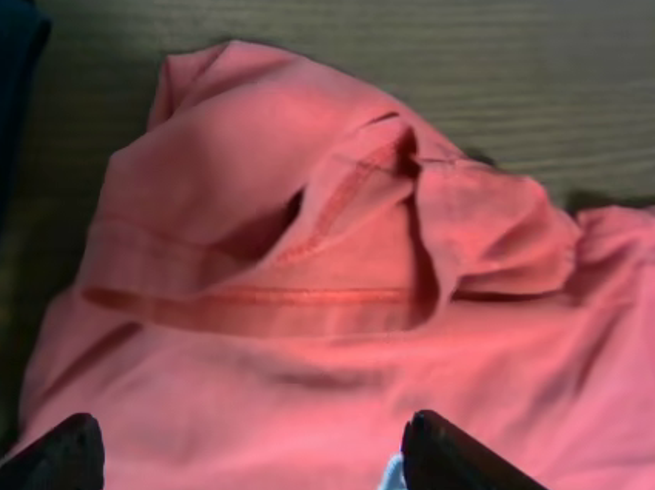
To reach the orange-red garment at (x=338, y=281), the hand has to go right.
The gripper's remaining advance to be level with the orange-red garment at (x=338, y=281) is 90 millimeters.
